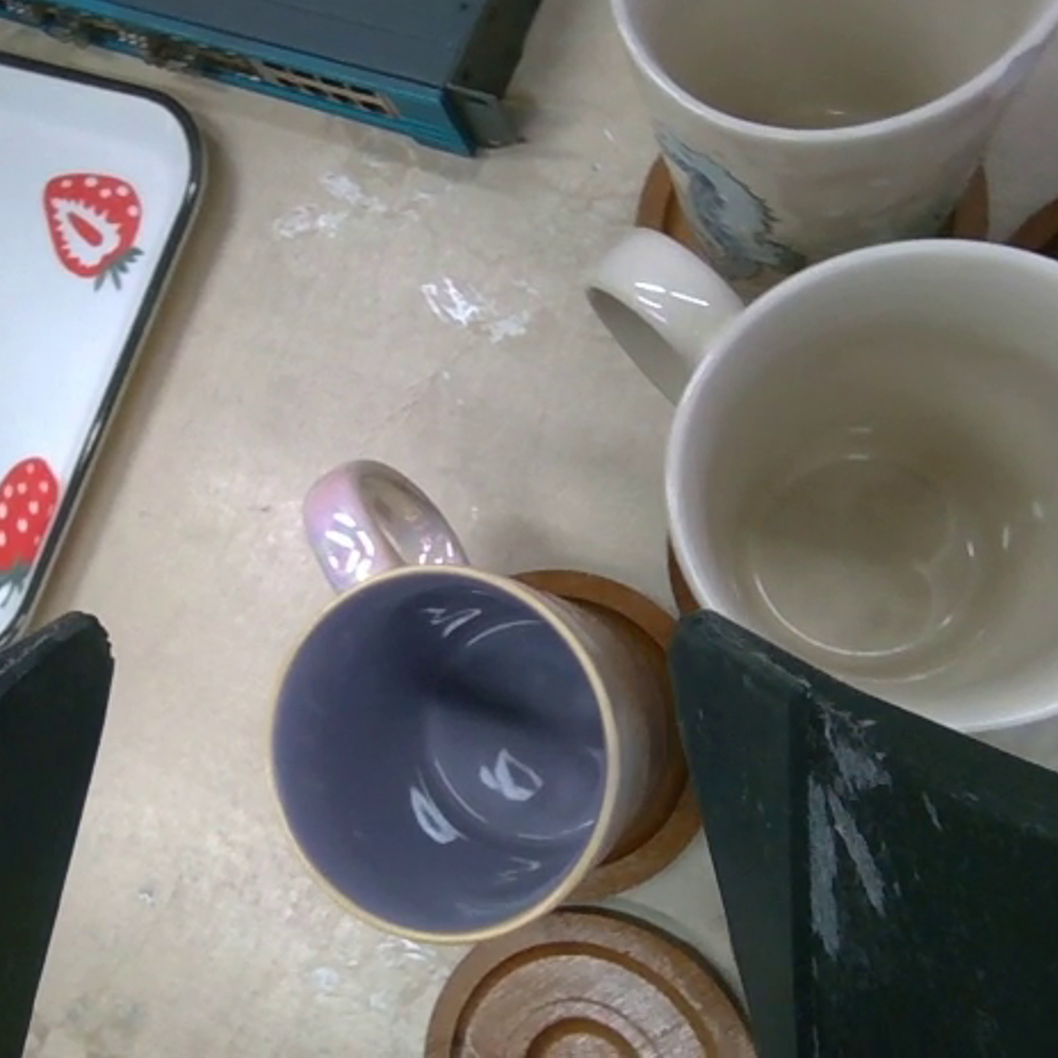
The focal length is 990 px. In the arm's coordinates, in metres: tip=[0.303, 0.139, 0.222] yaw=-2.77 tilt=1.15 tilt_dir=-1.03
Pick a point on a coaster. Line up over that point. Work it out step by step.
Coaster: pixel (584, 983)
Going straight down, the gripper lands at: (615, 695)
Error right in the picture ≈ -0.014 m
Error up in the picture ≈ -0.092 m
Picture right, in the arm's axes = (cos(yaw), sin(yaw)) = (cos(-2.77), sin(-2.77)) = (-0.932, -0.363)
Picture up, in the arm's axes = (-sin(yaw), cos(yaw)) = (0.363, -0.932)
Move = error right * picture right + error up * picture up = -0.014 * (-0.932, -0.363) + (-0.092) * (0.363, -0.932) = (-0.020, 0.091) m
New position = tip + move = (0.303, 0.139) + (-0.020, 0.091) = (0.283, 0.230) m
Distance to move = sqrt((-0.020)^2 + 0.091^2) = 0.093 m
Lined up already (within 0.02 m)? 0.093 >= 0.02, so no
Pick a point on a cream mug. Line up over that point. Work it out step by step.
Cream mug: pixel (947, 459)
Going straight down, the gripper lands at: (615, 695)
Error right in the picture ≈ 0.103 m
Error up in the picture ≈ 0.060 m
Picture right, in the arm's axes = (cos(yaw), sin(yaw)) = (cos(-2.77), sin(-2.77)) = (-0.932, -0.363)
Picture up, in the arm's axes = (-sin(yaw), cos(yaw)) = (0.363, -0.932)
Move = error right * picture right + error up * picture up = 0.103 * (-0.932, -0.363) + 0.060 * (0.363, -0.932) = (-0.074, -0.093) m
New position = tip + move = (0.303, 0.139) + (-0.074, -0.093) = (0.229, 0.046) m
Distance to move = sqrt((-0.074)^2 + (-0.093)^2) = 0.119 m
Lined up already (within 0.02 m)? 0.119 >= 0.02, so no
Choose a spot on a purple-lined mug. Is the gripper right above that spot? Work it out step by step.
Purple-lined mug: pixel (470, 744)
Going straight down, the gripper lands at: (615, 695)
Error right in the picture ≈ -0.048 m
Error up in the picture ≈ -0.016 m
Picture right, in the arm's axes = (cos(yaw), sin(yaw)) = (cos(-2.77), sin(-2.77)) = (-0.932, -0.363)
Picture up, in the arm's axes = (-sin(yaw), cos(yaw)) = (0.363, -0.932)
Move = error right * picture right + error up * picture up = -0.048 * (-0.932, -0.363) + (-0.016) * (0.363, -0.932) = (0.039, 0.032) m
New position = tip + move = (0.303, 0.139) + (0.039, 0.032) = (0.342, 0.171) m
Distance to move = sqrt(0.039^2 + 0.032^2) = 0.050 m
Lined up (within 0.02 m)? 0.050 >= 0.02, so no
